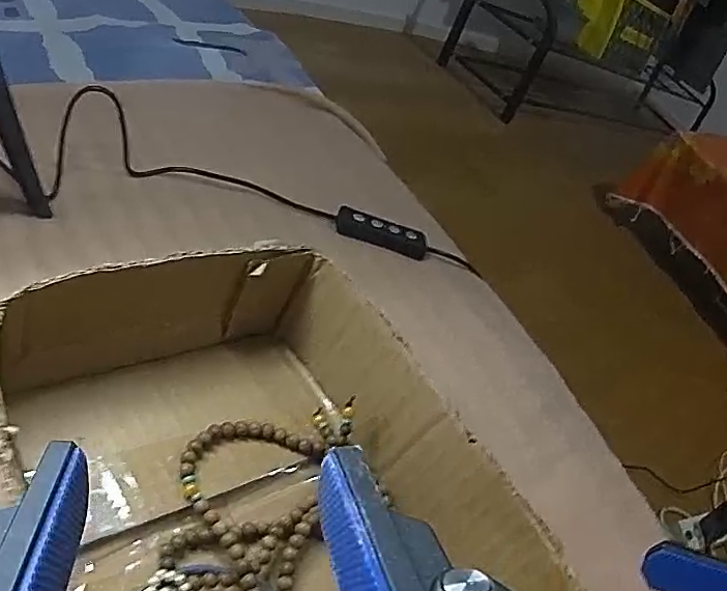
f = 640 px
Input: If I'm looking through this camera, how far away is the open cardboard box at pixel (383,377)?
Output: About 29.9 centimetres.
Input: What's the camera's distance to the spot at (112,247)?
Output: About 35.2 centimetres.
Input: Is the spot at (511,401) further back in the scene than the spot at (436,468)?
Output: Yes.
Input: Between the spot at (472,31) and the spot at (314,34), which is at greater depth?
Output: The spot at (472,31).
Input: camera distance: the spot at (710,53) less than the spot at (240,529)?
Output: No.
